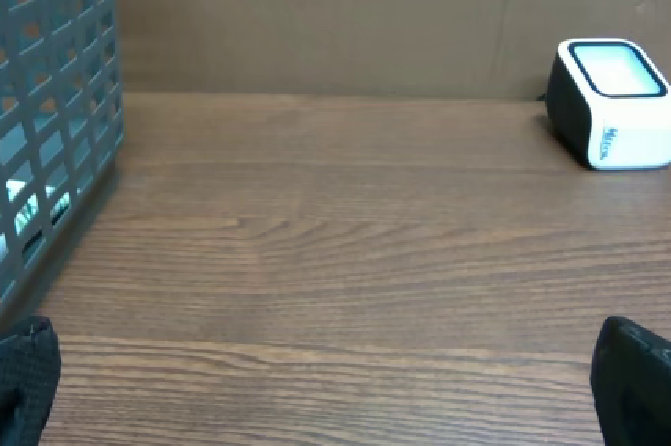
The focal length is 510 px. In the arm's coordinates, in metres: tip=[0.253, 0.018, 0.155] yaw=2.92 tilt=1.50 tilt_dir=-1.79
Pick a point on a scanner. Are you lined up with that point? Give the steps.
Scanner: pixel (615, 104)
Spot straight below the gripper: below the picture
Error right in the picture ≈ 0.264 m
Error up in the picture ≈ 0.351 m
Picture right, in the arm's axes = (cos(yaw), sin(yaw)) = (cos(2.92), sin(2.92)) = (-0.976, 0.220)
Picture up, in the arm's axes = (-sin(yaw), cos(yaw)) = (-0.220, -0.976)
Move = error right × picture right + error up × picture up = 0.264 × (-0.976, 0.220) + 0.351 × (-0.220, -0.976) = (-0.335, -0.284) m
New position = tip + move = (0.253, 0.018) + (-0.335, -0.284) = (-0.082, -0.266) m
Length of the move = √((-0.335)² + (-0.284)²) = 0.439 m
Lined up (within 0.02 m)? 0.439 ≥ 0.02, so no
